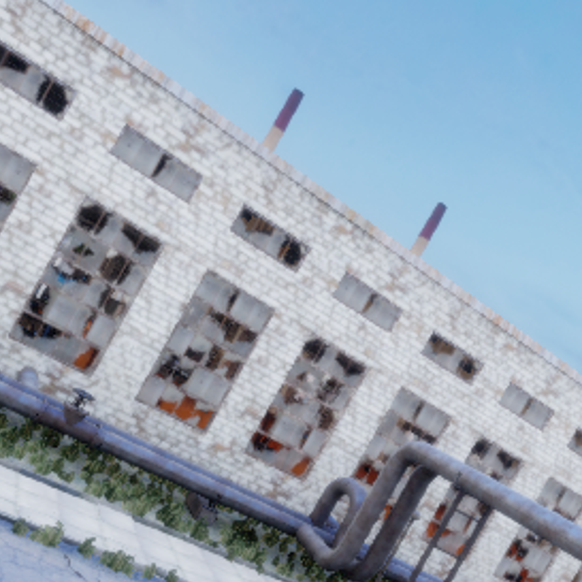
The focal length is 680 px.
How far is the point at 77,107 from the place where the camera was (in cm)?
2181

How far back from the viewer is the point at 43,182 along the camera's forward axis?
2158 centimetres

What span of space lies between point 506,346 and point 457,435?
4202 millimetres

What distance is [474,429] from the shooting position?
91.8ft

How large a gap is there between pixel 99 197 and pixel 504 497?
49.7 feet

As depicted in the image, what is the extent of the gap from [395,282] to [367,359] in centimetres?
307

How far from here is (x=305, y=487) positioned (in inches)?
1004

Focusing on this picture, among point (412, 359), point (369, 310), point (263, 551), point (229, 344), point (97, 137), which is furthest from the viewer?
point (229, 344)

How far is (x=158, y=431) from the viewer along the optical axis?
2335 cm

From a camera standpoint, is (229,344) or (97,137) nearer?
(97,137)

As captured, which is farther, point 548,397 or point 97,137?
point 548,397

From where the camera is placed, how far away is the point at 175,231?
2310 cm

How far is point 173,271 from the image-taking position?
76.0ft

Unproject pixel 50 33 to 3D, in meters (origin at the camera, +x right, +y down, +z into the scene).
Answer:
(-7.11, -7.38, 21.41)

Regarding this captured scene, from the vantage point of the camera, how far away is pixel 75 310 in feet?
130

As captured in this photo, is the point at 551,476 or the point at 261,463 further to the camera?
the point at 551,476

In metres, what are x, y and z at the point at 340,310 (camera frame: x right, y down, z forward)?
(1.81, 0.87, 25.41)

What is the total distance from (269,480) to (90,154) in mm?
12886

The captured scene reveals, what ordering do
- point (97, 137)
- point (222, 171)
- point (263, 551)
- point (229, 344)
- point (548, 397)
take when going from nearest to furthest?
point (263, 551) < point (97, 137) < point (222, 171) < point (548, 397) < point (229, 344)

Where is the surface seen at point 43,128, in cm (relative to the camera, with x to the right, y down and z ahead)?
(-747, -470, 2150)

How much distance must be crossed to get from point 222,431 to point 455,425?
987cm

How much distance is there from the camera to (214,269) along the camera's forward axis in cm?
2363

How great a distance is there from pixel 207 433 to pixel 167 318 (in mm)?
4398
